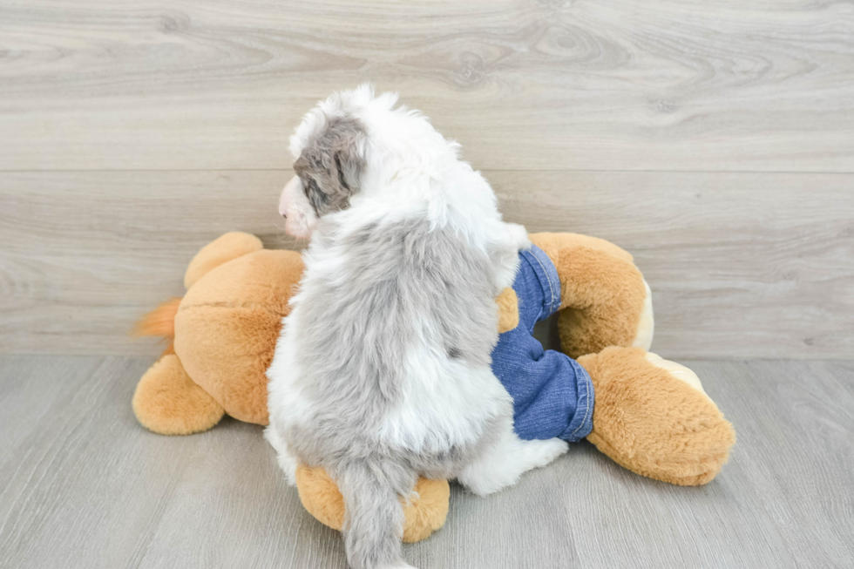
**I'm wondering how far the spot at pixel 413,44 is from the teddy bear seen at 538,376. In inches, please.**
11.3 inches.

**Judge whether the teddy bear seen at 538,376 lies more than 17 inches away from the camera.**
Yes.

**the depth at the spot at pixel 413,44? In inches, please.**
25.6 inches.

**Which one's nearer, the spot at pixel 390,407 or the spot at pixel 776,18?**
The spot at pixel 390,407.

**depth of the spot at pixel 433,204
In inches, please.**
20.6 inches.

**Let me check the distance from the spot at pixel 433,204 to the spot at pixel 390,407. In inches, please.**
5.3 inches.

